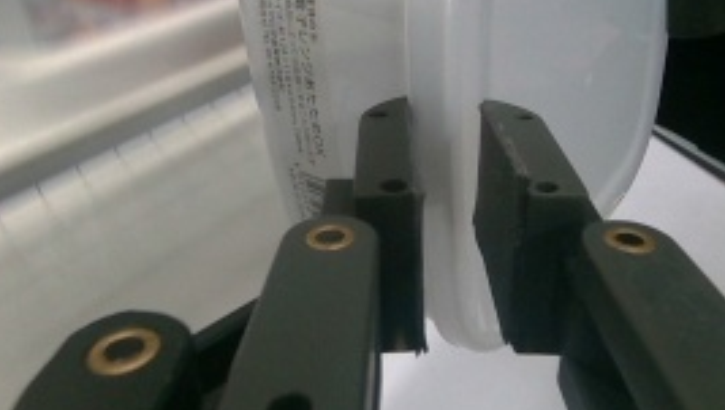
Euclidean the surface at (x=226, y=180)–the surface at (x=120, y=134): 8.6cm
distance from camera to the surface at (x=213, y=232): 37.4cm
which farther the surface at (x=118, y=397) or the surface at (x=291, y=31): the surface at (x=291, y=31)
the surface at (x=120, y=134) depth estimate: 42.0cm
